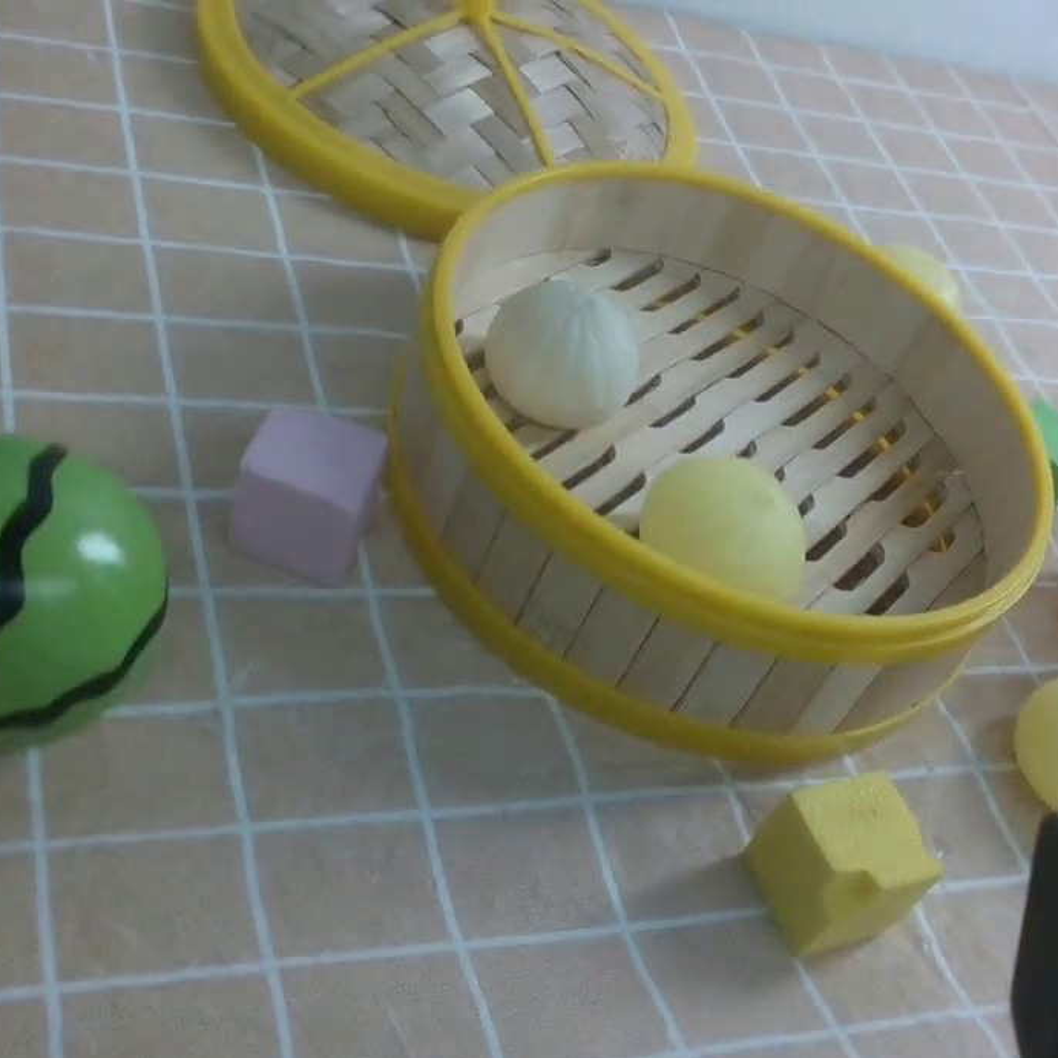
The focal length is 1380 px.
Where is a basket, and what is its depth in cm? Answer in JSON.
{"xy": [813, 370], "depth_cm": 53.4}
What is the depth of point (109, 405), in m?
0.43
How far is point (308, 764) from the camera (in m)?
0.37
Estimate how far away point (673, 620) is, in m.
0.38
